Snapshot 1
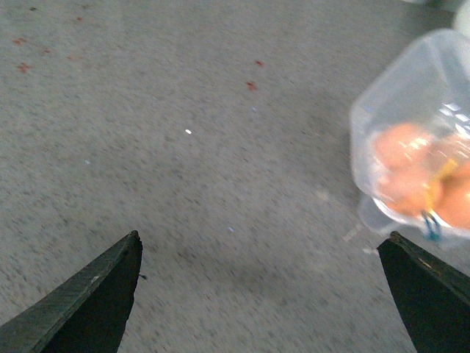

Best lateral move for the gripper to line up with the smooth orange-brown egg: right.
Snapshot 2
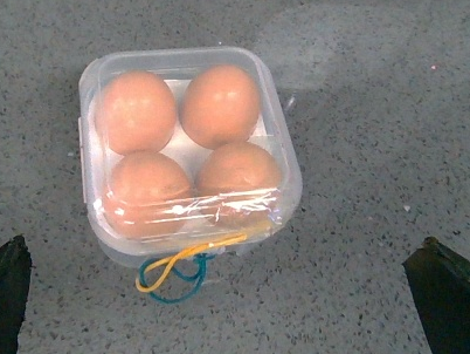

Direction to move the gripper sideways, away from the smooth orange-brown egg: right.
